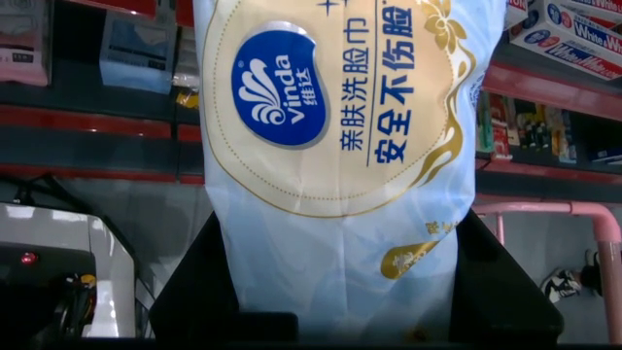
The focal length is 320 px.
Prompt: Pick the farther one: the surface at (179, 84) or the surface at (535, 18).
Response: Farther: the surface at (179, 84)

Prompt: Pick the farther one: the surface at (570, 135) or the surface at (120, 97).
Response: Farther: the surface at (570, 135)

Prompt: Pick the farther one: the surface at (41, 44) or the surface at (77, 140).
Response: Farther: the surface at (77, 140)

